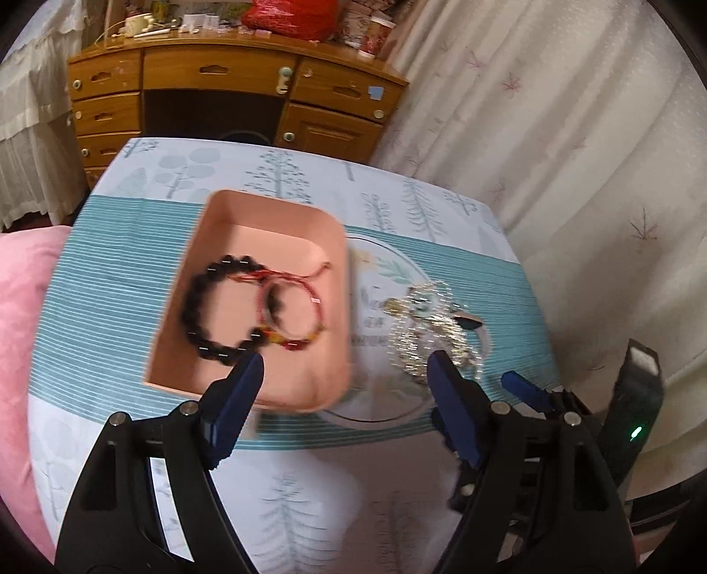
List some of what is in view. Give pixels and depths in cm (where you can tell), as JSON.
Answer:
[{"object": "black beaded bracelet", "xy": [207, 309]}, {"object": "shallow pink rectangular tray", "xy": [269, 230], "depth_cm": 27.0}, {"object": "red braided cord bracelet", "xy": [305, 309]}]

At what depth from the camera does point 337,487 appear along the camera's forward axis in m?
0.17

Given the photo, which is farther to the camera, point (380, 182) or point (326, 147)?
point (326, 147)

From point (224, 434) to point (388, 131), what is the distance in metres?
1.01

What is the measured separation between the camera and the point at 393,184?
407 millimetres

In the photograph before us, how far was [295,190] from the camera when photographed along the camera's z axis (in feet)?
1.06

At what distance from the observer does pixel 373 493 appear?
0.17 metres

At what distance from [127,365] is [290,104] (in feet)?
2.86

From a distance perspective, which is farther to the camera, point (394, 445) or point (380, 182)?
point (380, 182)

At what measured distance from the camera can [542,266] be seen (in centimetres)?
39.4

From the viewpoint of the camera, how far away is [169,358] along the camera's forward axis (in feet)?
0.53

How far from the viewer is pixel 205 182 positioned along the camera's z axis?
0.28 metres

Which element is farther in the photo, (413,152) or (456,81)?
(413,152)

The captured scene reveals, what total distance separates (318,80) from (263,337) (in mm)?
824

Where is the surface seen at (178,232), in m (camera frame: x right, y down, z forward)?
(-0.168, -0.046, 0.234)

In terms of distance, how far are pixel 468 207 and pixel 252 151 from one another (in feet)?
1.27

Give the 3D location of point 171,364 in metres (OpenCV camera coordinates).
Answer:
(-0.127, 0.062, 0.161)

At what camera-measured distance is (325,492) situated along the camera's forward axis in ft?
0.53
